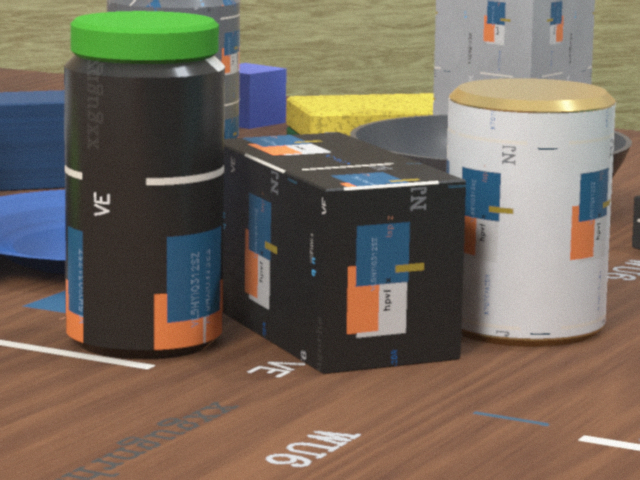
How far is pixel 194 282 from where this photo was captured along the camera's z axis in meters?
0.98

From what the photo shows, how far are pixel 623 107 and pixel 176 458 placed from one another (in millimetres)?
3346

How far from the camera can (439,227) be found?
97.2 centimetres

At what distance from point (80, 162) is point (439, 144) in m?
0.41

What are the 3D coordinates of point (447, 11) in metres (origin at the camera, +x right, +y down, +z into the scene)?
(0.078, -0.139, 1.398)

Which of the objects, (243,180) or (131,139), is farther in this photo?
(243,180)

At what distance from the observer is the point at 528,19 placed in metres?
1.36

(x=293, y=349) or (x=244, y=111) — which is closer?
(x=293, y=349)

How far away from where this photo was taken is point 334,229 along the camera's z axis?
95.2cm

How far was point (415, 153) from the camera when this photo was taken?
52.23 inches

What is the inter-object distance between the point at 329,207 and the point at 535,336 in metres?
0.12

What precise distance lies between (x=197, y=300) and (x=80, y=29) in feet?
0.41

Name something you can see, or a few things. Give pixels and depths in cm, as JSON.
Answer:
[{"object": "box", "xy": [343, 251], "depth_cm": 95.5}, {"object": "can", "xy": [533, 208], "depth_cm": 99.7}]

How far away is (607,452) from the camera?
2.840 ft

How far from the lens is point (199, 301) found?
98.2 centimetres

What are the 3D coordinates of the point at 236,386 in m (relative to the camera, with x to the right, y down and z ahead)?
(-0.034, 0.060, 0.944)

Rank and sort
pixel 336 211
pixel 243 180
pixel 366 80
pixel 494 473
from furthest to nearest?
pixel 366 80
pixel 243 180
pixel 336 211
pixel 494 473

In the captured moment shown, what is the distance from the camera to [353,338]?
0.97 m
